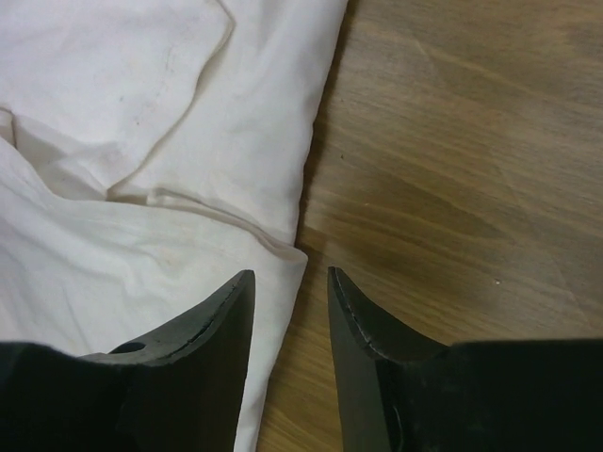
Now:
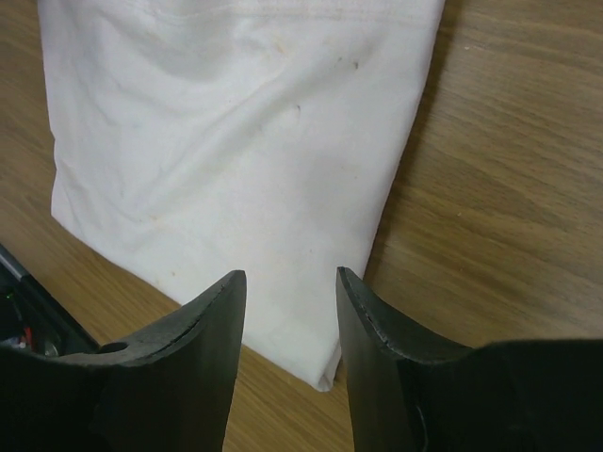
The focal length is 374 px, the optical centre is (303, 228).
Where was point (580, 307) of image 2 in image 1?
hidden
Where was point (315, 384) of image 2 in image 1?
out of view
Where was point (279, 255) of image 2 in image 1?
hidden
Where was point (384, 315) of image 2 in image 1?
on the gripper
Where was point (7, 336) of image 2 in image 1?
out of view
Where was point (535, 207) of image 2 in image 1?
hidden
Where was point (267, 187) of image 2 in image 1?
hidden
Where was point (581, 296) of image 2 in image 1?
hidden
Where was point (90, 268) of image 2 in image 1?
hidden
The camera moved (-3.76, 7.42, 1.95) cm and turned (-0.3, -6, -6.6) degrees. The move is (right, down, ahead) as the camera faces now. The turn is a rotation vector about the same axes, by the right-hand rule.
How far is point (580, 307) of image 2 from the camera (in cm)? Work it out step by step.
Same point in image 1: hidden, so can't triangulate
Depth: about 15.8 cm
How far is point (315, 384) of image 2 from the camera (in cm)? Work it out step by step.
Same point in image 1: out of view, so can't triangulate
Depth: about 23.5 cm
